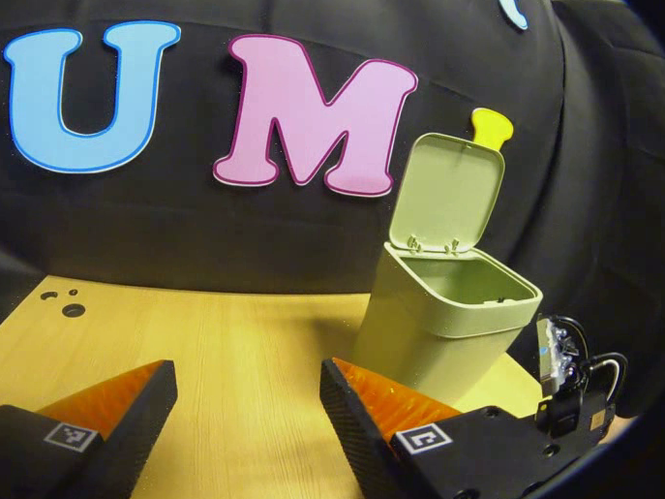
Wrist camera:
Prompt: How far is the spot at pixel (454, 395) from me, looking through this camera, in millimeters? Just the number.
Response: 415

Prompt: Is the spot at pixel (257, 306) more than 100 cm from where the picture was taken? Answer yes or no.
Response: No

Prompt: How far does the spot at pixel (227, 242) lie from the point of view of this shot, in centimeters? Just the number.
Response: 58

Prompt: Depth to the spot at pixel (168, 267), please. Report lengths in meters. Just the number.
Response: 0.57

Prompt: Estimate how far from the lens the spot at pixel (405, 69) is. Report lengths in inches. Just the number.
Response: 20

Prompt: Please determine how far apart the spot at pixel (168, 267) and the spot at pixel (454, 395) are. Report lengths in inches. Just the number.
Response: 24

